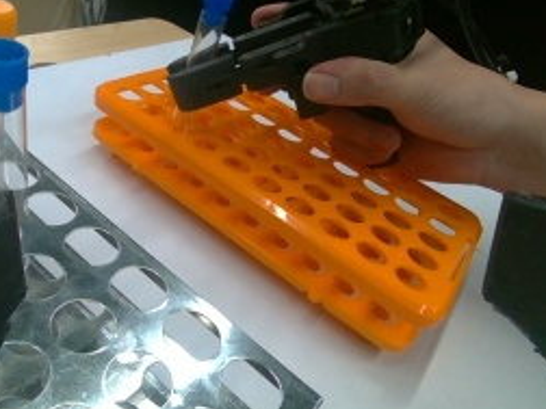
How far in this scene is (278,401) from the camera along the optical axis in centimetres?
13.8

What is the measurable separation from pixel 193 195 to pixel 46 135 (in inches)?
4.82

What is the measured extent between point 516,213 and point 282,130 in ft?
0.828

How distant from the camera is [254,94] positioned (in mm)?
362

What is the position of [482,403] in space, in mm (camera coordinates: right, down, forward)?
(109, 106, 268)

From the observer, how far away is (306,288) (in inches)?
10.35

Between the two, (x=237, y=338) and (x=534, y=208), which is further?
(x=237, y=338)

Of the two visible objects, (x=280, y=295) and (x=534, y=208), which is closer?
(x=534, y=208)

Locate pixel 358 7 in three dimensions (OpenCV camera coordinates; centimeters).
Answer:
(4.2, -10.0, 24.6)

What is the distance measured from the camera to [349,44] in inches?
9.59

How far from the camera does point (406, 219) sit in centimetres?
29.2

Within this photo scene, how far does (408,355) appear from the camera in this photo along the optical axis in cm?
27.5

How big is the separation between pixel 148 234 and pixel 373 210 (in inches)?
5.26

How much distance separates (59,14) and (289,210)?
5.684 ft

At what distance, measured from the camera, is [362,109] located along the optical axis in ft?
0.967

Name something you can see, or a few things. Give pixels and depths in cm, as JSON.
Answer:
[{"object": "orange rack", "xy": [306, 200], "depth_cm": 27.2}, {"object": "metal rack", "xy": [102, 297], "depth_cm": 14.1}]

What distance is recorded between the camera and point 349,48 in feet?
0.804

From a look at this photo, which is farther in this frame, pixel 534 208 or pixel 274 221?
pixel 274 221
